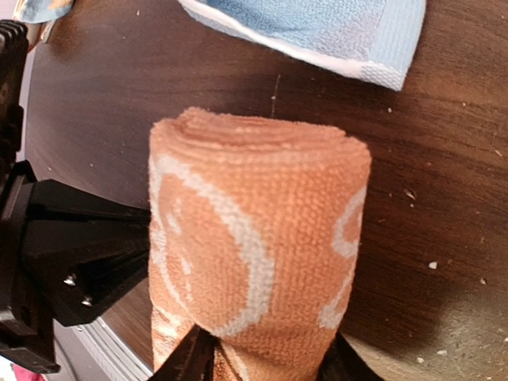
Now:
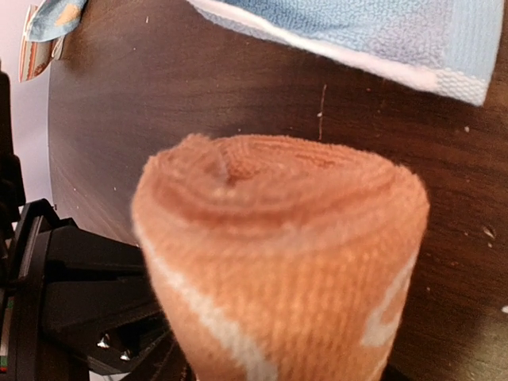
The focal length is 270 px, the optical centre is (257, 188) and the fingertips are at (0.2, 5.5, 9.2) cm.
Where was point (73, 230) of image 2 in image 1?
[54, 183]
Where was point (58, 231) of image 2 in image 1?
[40, 183]
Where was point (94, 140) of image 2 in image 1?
[74, 119]
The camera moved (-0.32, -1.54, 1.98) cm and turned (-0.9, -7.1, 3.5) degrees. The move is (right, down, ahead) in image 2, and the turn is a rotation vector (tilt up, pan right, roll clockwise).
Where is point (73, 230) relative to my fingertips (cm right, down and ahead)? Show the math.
Match in image 1: (54, 183)
Lens distortion: too large to triangulate
Depth by eye ~ 9.4 cm
Right of the camera ~ -7.7 cm
Down from the camera ~ 1.8 cm
From the fingertips = (right, down, depth) - fingertips = (-7.7, 1.8, 9.4) - (0.2, 5.5, 9.2) = (-7.9, -3.7, 0.2) cm
Between the fingers? no
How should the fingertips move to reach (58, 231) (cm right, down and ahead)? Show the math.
Match in image 1: (40, 183)
Lens distortion: too large to triangulate
Depth by eye ~ 9.1 cm
Right of the camera ~ -8.4 cm
Down from the camera ~ 1.8 cm
From the fingertips = (right, down, depth) - fingertips = (-8.4, 1.8, 9.1) - (0.2, 5.5, 9.2) = (-8.6, -3.7, -0.1) cm
Between the fingers? no
